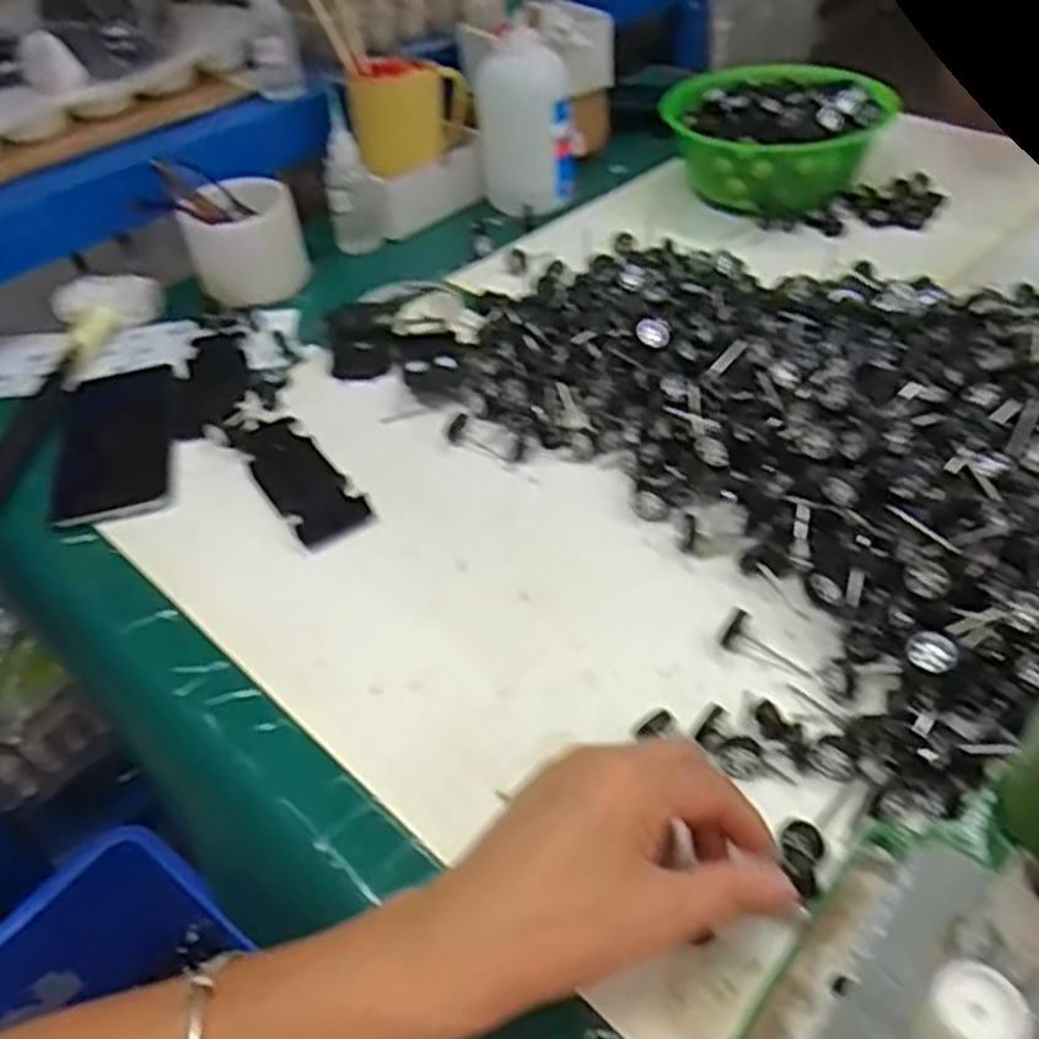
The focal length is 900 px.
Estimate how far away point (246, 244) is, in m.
0.710
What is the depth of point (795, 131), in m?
0.764
